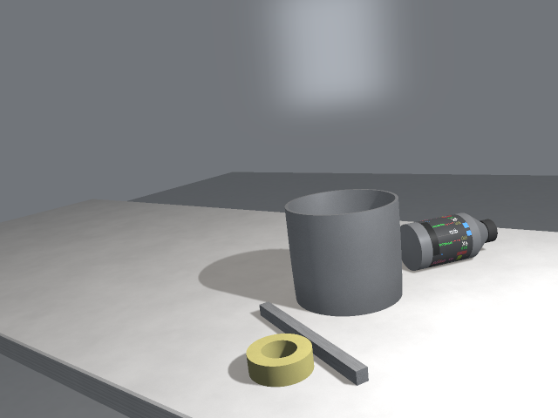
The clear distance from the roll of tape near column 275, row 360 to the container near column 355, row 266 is 3.2 in.
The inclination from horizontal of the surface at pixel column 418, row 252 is 90°.
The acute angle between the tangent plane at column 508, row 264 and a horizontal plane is 0°.
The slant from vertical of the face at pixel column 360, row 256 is 0°.
